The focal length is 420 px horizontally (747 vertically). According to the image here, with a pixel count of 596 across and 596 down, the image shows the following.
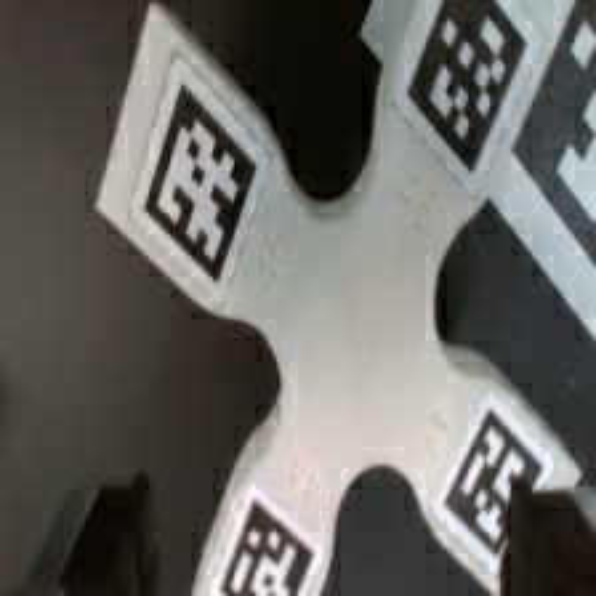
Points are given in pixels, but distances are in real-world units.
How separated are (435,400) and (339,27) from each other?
70 mm

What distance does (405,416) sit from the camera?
4.43 inches

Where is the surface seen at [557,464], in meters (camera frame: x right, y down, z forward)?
(0.070, 0.026, 0.116)

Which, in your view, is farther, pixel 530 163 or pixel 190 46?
pixel 530 163

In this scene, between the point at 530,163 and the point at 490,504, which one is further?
the point at 530,163

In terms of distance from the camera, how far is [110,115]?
0.135 metres

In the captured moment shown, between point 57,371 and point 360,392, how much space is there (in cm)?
11.0

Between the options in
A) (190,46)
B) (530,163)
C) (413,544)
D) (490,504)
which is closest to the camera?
(190,46)

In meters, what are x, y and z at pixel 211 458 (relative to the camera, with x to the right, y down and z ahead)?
(-0.034, 0.035, 0.158)

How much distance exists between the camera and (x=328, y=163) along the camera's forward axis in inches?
5.48

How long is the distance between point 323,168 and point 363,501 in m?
0.074

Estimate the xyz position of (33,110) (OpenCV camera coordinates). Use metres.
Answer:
(-0.086, -0.033, 0.134)

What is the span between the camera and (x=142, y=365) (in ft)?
0.495

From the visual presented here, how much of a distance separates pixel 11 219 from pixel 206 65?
0.087 m

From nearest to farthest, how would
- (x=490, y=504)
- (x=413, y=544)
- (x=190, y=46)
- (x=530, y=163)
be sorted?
1. (x=190, y=46)
2. (x=490, y=504)
3. (x=530, y=163)
4. (x=413, y=544)

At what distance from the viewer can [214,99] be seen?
0.326ft

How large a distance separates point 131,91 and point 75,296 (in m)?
0.067

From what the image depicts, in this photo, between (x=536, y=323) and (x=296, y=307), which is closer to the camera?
(x=296, y=307)

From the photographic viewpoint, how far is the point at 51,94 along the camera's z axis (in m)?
0.134

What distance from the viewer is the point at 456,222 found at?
102mm

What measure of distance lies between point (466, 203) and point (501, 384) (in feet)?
0.106

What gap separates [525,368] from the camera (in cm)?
15.5

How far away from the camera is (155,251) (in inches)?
4.14
